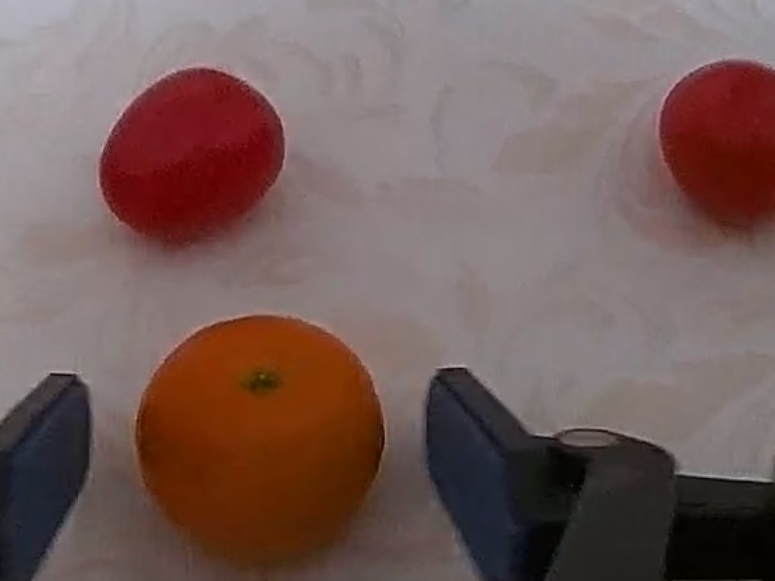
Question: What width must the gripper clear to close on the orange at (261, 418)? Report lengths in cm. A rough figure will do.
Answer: 4 cm

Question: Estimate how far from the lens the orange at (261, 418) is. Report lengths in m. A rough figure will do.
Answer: 0.14 m

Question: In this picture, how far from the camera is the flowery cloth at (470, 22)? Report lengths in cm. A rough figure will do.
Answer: 24 cm

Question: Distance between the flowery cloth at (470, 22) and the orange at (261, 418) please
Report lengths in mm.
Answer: 126 mm

